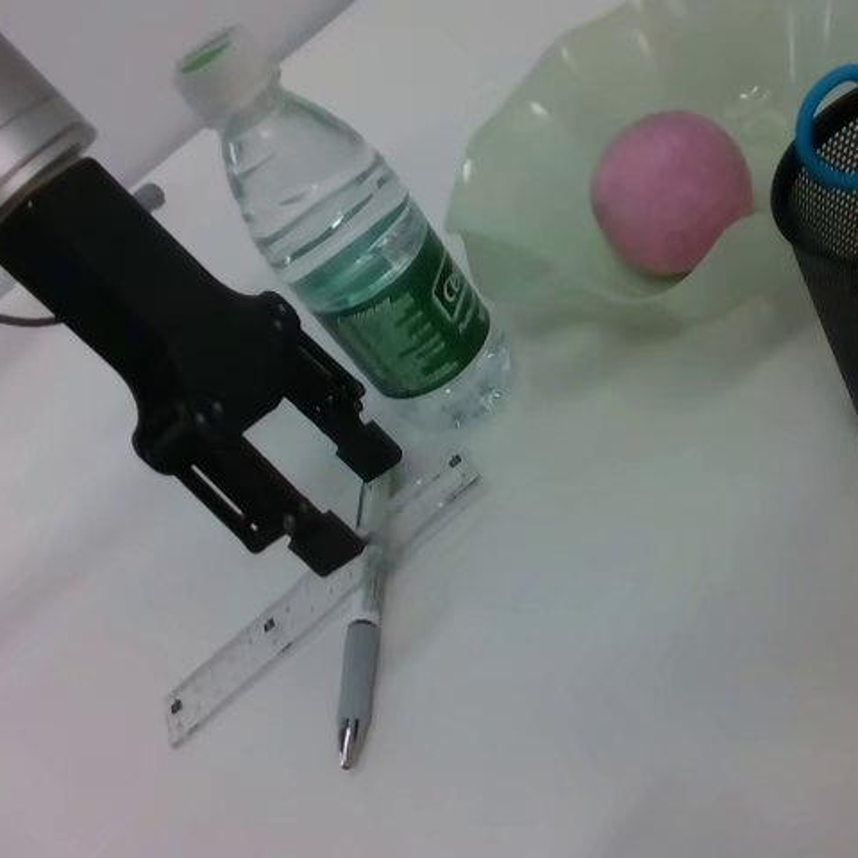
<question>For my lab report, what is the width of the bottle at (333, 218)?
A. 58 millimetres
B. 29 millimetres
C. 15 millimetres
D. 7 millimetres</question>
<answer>A. 58 millimetres</answer>
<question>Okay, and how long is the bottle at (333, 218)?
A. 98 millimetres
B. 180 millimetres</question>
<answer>B. 180 millimetres</answer>
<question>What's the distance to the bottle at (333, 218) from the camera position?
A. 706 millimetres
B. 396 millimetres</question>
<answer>B. 396 millimetres</answer>
